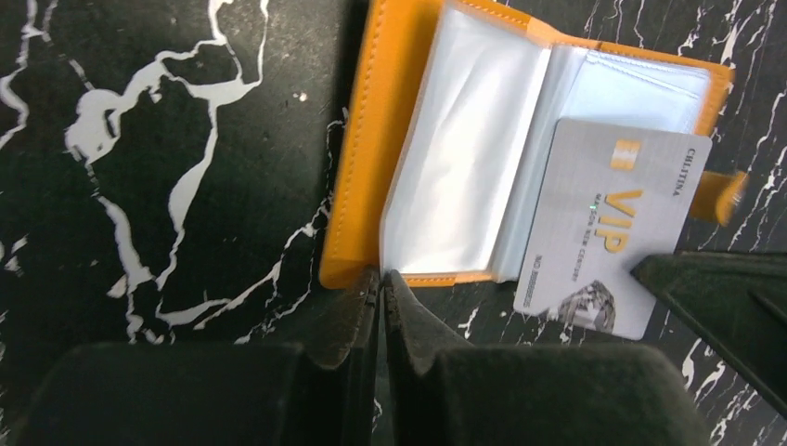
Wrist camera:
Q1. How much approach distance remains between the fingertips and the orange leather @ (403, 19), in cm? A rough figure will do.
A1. 5

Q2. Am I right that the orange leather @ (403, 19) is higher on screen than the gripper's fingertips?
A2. yes

